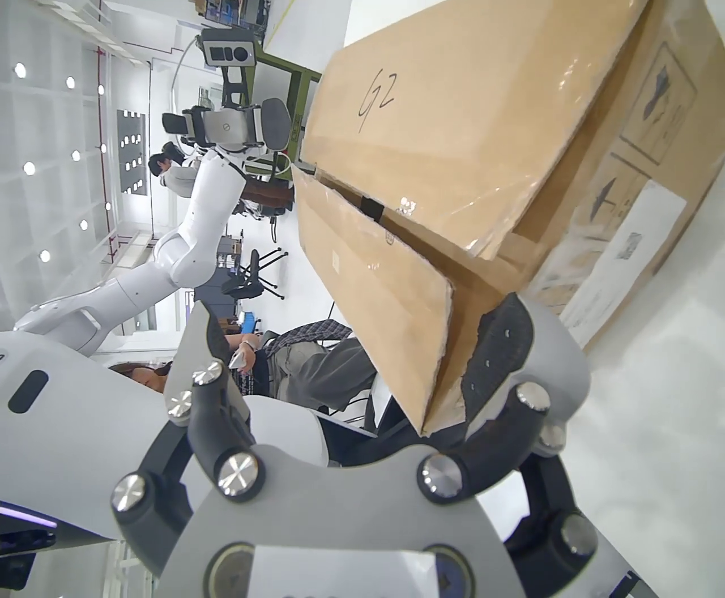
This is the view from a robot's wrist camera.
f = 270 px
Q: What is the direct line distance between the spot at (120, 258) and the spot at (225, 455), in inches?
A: 278.3
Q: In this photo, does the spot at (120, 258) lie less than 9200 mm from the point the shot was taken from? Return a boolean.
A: True
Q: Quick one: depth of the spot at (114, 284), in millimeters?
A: 543
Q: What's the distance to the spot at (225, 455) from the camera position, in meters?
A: 0.062
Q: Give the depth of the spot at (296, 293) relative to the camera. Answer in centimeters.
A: 288.3
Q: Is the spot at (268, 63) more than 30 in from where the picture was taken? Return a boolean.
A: True
